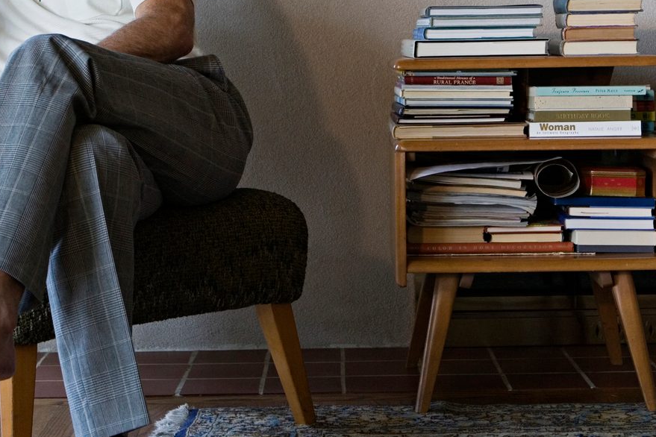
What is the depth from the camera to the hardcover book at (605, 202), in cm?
219.1
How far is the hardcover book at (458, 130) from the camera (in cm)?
218.9
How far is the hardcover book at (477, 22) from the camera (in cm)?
224.6
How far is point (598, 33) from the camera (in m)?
2.264
